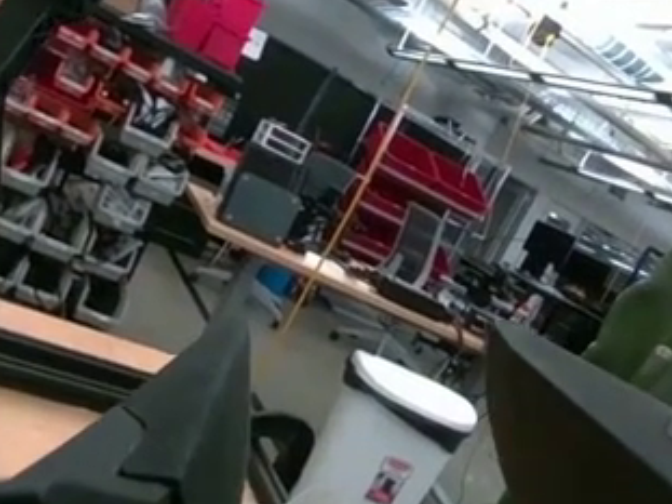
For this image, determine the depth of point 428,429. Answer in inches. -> approx. 81 in
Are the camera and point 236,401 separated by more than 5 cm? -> yes
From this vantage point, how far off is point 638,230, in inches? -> approx. 202 in
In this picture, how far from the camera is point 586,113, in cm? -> approx. 497 cm
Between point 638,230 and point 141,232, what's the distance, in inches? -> approx. 161 in
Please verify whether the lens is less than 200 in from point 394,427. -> yes
